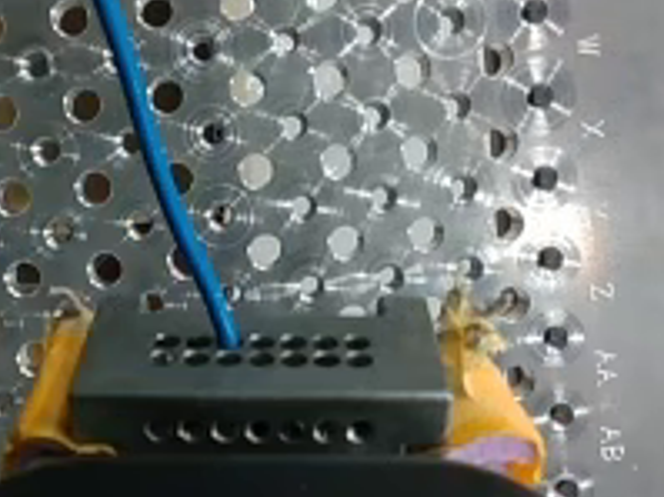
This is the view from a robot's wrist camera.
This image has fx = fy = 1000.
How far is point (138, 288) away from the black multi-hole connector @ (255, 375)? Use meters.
~0.141 m.

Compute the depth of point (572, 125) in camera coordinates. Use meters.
~0.256 m.

